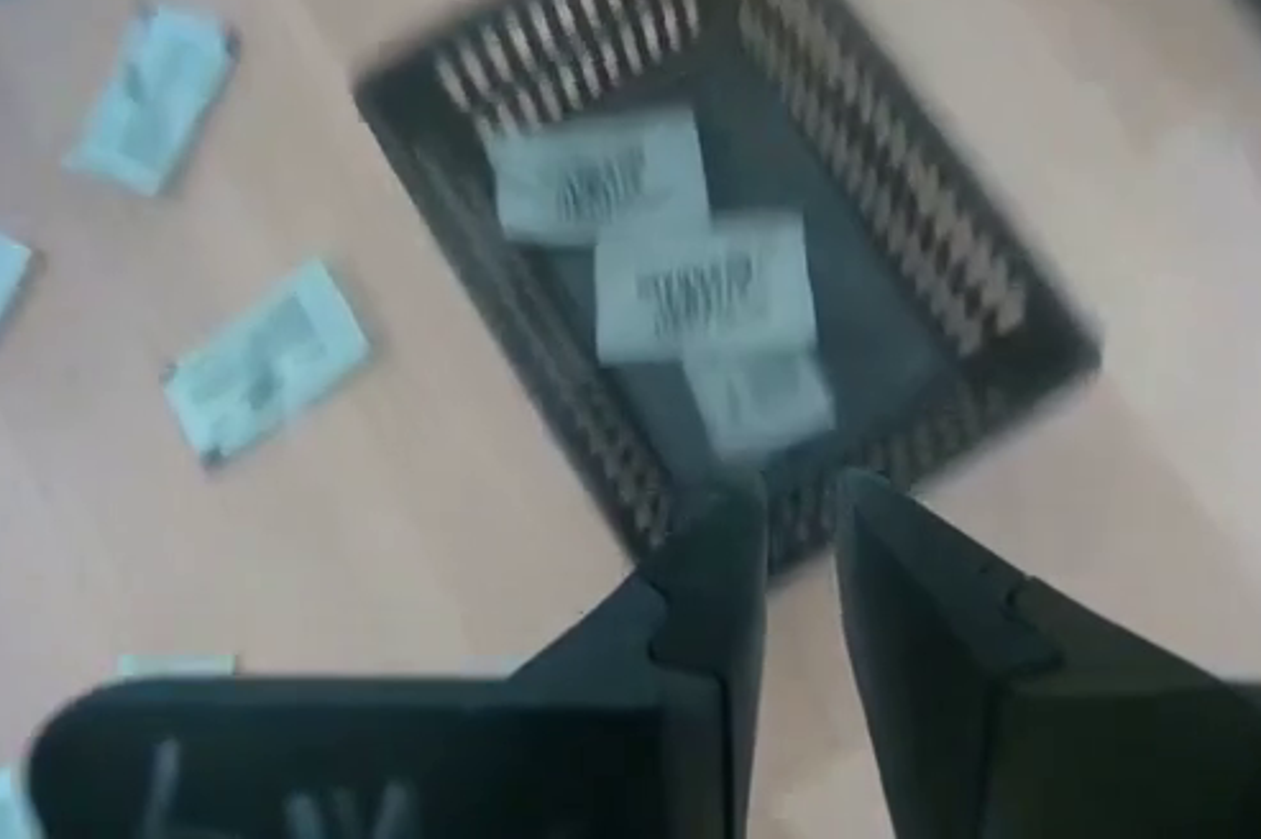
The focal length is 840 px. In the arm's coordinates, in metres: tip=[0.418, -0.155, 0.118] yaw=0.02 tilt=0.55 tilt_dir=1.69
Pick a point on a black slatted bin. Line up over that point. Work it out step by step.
Black slatted bin: pixel (686, 11)
Going straight down, the gripper lands at: (770, 528)
Offset right in the picture ≈ -0.022 m
Offset up in the picture ≈ 0.145 m
Picture right, in the arm's axes = (cos(yaw), sin(yaw)) = (cos(0.02), sin(0.02)) = (1.000, 0.020)
Picture up, in the arm's axes = (-sin(yaw), cos(yaw)) = (-0.020, 1.000)
Move = offset right × picture right + offset up × picture up = -0.022 × (1.000, 0.020) + 0.145 × (-0.020, 1.000) = (-0.025, 0.145) m
New position = tip + move = (0.418, -0.155) + (-0.025, 0.145) = (0.393, -0.010) m
Length of the move = √((-0.025)² + 0.145²) = 0.147 m
Lined up to begin with (within 0.02 m)? 0.147 ≥ 0.02, so no
